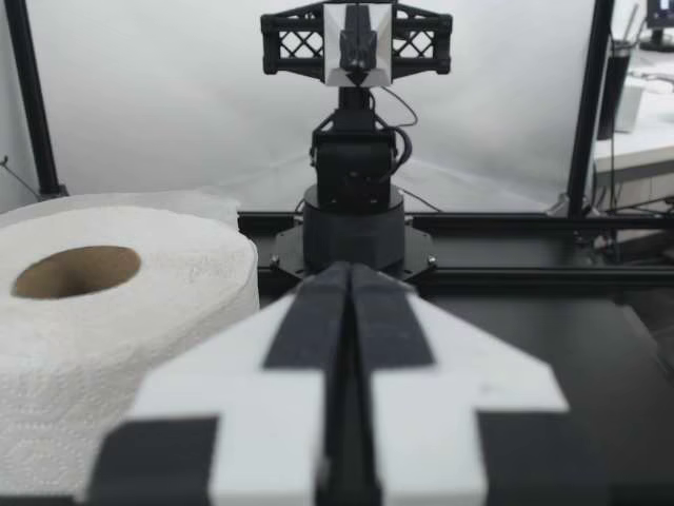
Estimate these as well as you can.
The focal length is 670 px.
Depth reading at the surface at (425, 222)?
Options: 170.9 centimeters | 83.6 centimeters | 349.6 centimeters
Answer: 83.6 centimeters
